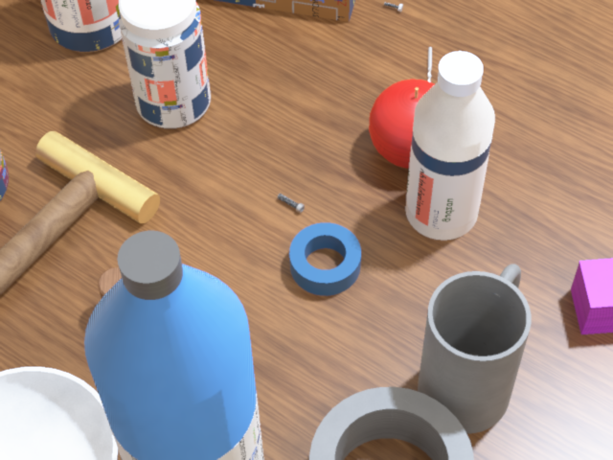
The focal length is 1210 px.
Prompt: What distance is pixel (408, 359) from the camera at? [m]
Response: 0.897

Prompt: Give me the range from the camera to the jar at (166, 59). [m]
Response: 0.946

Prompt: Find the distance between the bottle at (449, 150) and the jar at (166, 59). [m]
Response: 0.240

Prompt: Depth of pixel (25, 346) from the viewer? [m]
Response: 0.908

